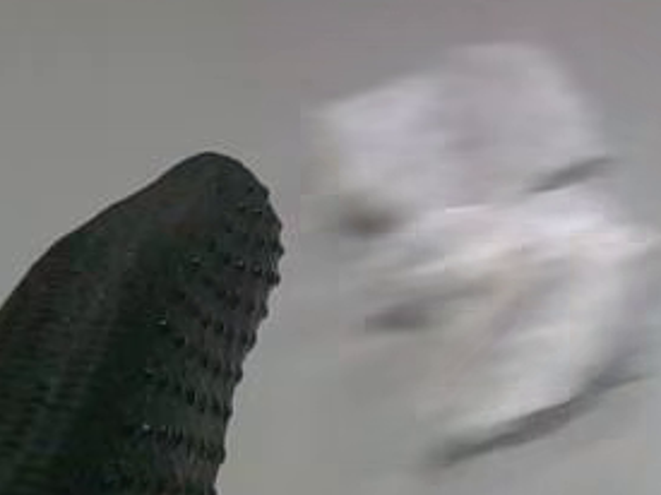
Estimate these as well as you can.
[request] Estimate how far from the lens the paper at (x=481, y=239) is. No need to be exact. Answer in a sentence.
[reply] Relative to the camera, the paper at (x=481, y=239) sits at a depth of 30 cm.
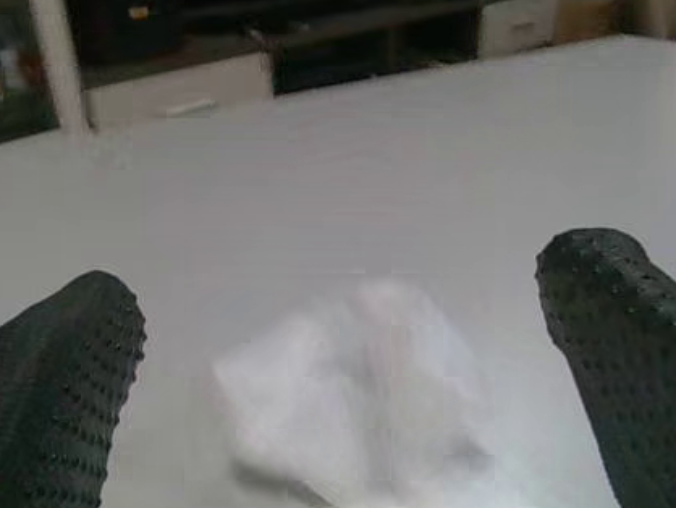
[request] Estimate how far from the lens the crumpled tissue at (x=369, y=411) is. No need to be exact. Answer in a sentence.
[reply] Relative to the camera, the crumpled tissue at (x=369, y=411) sits at a depth of 24 cm.
